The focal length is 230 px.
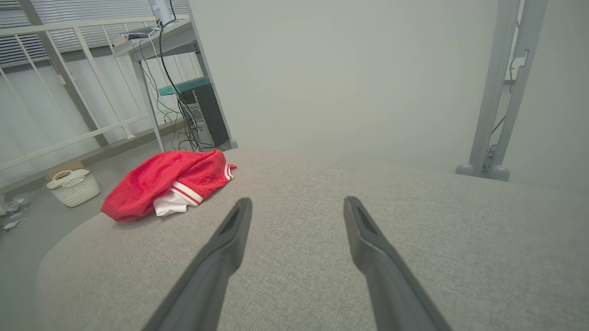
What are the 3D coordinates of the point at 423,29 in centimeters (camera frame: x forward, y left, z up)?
(51.2, -29.6, 31.2)

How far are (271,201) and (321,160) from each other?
17.1 cm

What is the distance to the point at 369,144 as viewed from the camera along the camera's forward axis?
723mm

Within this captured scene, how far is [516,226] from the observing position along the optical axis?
23.0 cm

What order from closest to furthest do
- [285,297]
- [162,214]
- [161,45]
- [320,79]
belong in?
1. [285,297]
2. [162,214]
3. [320,79]
4. [161,45]

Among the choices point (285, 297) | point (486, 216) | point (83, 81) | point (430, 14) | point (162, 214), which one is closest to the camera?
point (285, 297)

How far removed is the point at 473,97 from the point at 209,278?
2.157ft

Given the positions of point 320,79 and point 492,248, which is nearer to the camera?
point 492,248

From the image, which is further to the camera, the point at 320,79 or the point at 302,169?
the point at 320,79

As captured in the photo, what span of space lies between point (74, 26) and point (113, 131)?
0.819 metres

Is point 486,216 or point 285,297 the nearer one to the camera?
point 285,297

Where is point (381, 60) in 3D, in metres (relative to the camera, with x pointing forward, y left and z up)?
(0.592, -0.229, 0.275)

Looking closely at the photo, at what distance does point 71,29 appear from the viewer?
5.023ft

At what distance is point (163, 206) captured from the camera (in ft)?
1.179

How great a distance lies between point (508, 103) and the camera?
0.489 m

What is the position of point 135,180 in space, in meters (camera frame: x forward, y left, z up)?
(0.375, 0.263, -0.025)

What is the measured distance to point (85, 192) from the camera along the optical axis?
54.56 inches

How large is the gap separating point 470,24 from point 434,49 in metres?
0.077

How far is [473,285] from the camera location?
0.597ft

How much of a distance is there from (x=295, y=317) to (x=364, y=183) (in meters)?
0.222

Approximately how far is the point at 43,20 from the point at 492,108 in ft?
8.138

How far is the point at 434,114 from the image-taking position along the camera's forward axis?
0.579 m

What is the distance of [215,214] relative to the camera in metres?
0.340
